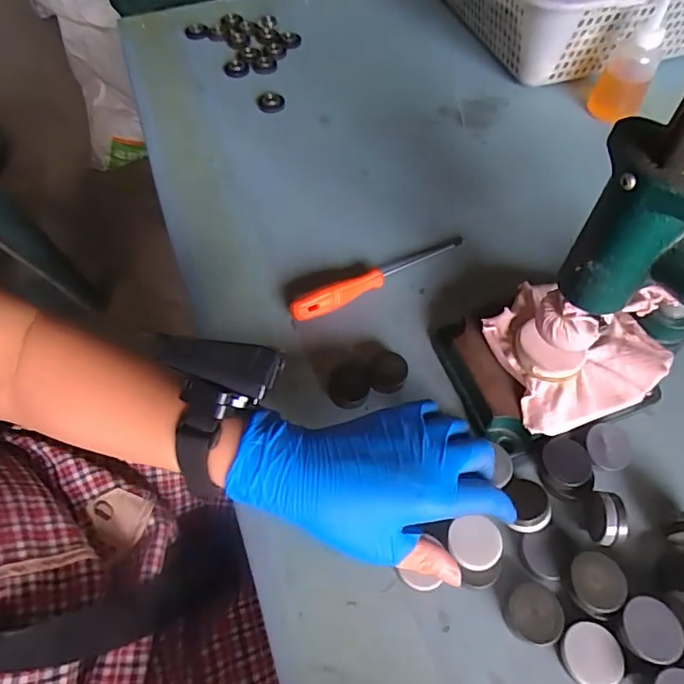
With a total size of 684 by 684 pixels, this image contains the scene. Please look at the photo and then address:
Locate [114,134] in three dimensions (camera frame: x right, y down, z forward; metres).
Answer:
(-0.753, -0.689, 1.621)

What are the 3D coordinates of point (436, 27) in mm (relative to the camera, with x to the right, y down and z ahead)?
(137, -453, 709)

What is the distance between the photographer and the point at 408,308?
1.508 feet

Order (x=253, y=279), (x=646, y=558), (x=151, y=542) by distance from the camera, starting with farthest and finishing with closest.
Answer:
(x=253, y=279)
(x=151, y=542)
(x=646, y=558)

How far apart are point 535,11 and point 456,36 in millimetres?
177

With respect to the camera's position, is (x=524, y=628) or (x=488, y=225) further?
(x=488, y=225)

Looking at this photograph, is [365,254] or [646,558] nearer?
[646,558]

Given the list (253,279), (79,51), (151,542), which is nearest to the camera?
(151,542)

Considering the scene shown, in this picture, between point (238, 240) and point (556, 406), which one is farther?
point (238, 240)

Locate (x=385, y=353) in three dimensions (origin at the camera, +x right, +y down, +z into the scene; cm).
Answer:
(3.6, 0.9, 42.5)

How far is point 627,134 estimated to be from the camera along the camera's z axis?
0.256 m

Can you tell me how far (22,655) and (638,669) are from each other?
35.9 centimetres

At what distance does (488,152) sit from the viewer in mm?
567

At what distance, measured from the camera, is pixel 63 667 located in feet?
1.076

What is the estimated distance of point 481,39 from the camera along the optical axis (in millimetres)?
668

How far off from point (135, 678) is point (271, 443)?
18.6cm

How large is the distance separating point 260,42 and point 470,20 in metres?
0.296

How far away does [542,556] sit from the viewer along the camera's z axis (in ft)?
1.130

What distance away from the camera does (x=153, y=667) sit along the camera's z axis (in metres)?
0.357

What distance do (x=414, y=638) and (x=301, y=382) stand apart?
0.192 metres

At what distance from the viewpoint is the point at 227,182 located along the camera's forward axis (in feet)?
1.797

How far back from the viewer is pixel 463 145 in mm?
565

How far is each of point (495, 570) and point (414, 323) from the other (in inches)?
8.03
